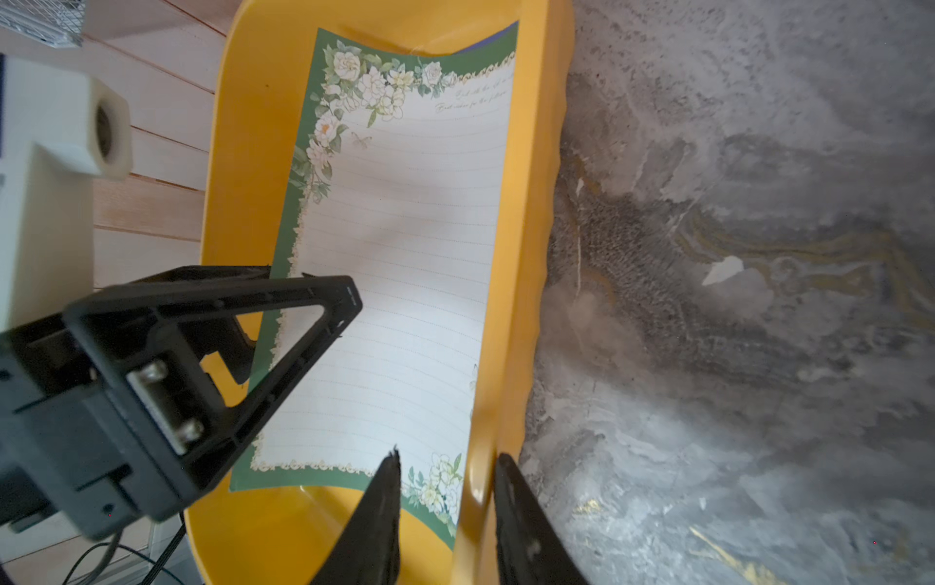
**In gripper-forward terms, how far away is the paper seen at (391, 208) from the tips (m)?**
0.133 m

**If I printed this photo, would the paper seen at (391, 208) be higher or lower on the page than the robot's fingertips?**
higher

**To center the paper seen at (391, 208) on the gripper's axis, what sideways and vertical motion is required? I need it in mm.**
left 37 mm; up 40 mm

